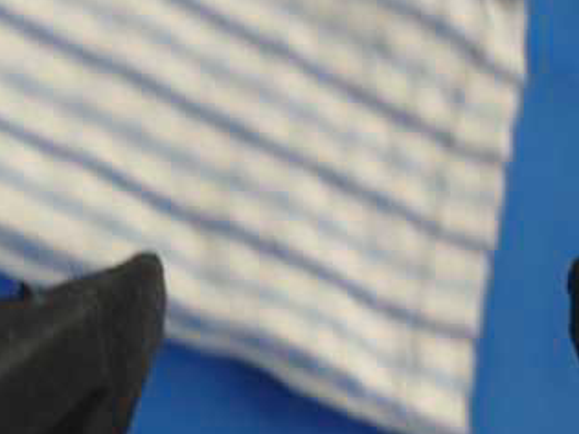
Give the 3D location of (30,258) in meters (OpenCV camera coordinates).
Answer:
(-0.056, 0.009, 0.255)

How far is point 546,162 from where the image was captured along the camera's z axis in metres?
0.338

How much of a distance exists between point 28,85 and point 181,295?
5.8 centimetres

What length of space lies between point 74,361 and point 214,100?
164 mm

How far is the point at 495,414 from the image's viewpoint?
304mm

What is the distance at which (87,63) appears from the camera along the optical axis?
275mm

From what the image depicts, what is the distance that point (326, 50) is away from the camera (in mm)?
307

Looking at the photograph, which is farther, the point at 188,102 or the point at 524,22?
the point at 524,22

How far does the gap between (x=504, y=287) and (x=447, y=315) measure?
2.5 centimetres

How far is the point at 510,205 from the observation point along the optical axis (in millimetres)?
327

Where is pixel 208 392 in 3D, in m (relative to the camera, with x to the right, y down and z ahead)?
(-0.019, 0.041, 0.272)

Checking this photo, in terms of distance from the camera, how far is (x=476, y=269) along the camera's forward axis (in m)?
0.308

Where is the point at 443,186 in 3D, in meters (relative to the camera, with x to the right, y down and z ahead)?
(0.041, -0.008, 0.311)

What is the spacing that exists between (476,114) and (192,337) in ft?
0.346

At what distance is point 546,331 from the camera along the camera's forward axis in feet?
1.051

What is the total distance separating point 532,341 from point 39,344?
0.711ft

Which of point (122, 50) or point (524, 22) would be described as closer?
point (122, 50)

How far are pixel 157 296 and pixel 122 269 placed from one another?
0.038 feet

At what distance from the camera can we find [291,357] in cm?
27.4

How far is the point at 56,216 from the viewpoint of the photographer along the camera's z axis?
10.17 inches
